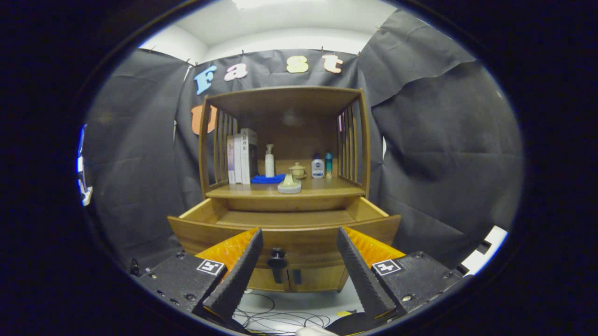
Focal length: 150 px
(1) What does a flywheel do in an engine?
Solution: Stores energy and smooths rotation
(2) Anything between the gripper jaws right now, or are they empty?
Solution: Empty, nothing held
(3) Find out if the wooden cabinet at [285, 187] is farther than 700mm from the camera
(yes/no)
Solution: no
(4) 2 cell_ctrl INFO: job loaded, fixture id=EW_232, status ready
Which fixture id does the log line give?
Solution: The fixture id is EW_232.
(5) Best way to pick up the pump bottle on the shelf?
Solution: Grip the body, not the pump
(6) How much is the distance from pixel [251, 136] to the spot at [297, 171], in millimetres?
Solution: about 284mm
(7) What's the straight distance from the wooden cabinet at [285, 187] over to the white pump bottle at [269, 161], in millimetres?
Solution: about 301mm
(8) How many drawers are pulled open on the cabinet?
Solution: One
